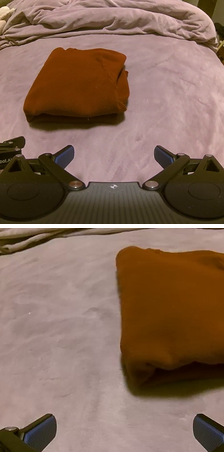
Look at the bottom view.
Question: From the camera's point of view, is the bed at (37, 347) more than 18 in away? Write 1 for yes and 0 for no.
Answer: 0

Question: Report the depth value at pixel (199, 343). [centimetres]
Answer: 19.8 cm.

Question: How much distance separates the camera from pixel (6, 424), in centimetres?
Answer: 23.2 cm.

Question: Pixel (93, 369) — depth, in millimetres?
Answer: 266 mm.

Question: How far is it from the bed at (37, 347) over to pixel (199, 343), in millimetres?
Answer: 227 mm.

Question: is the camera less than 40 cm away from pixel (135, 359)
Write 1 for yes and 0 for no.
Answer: 1

